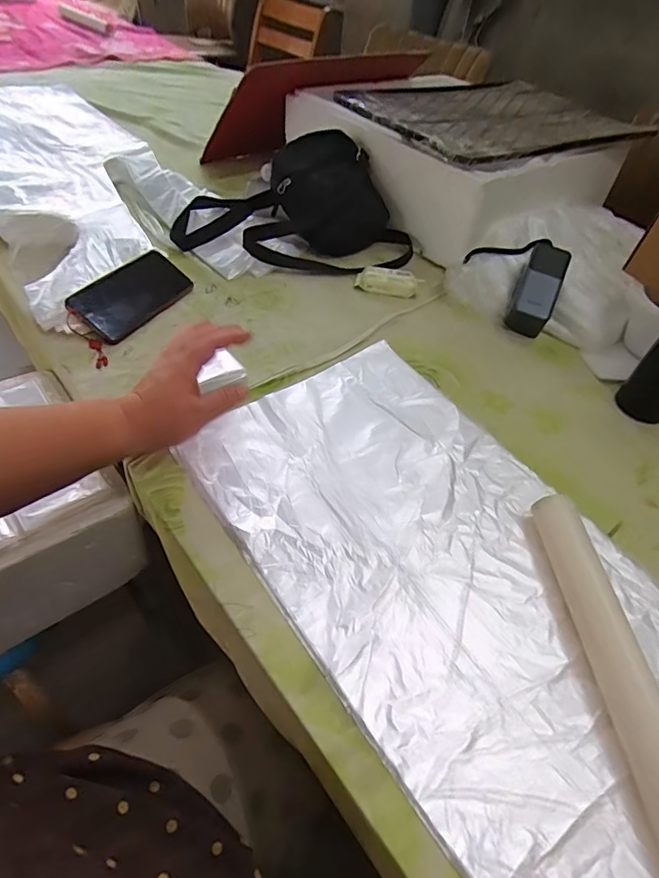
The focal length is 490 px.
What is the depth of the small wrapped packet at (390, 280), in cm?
74.6
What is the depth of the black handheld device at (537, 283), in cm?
70.8
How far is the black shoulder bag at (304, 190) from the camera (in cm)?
77.6
